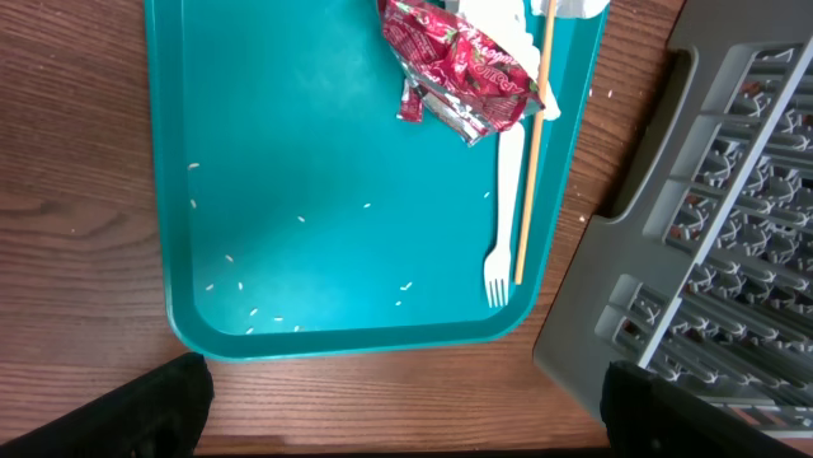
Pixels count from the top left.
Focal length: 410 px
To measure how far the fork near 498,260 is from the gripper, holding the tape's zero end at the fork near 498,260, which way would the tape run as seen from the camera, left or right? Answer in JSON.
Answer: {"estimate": "left"}
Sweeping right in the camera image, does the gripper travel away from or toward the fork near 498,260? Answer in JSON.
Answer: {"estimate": "toward"}
